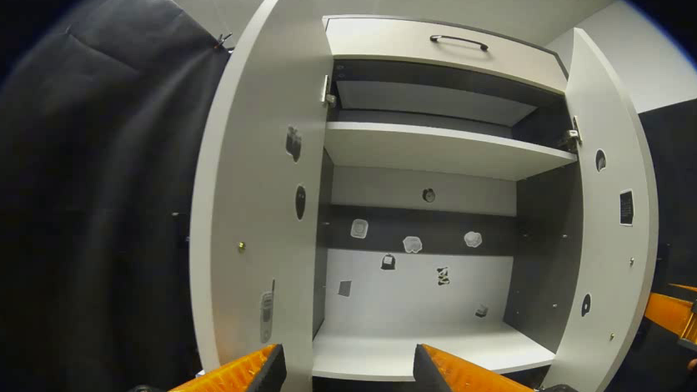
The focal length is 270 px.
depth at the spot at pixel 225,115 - 5.0 in.
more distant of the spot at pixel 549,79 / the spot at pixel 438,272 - The spot at pixel 438,272.
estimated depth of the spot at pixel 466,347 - 16.6 in.
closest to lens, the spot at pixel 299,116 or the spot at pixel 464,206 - The spot at pixel 299,116.
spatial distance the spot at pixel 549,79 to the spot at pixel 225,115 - 23.1 in.
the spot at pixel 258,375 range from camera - 3.6 in.
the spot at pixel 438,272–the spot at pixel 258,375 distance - 22.7 in.
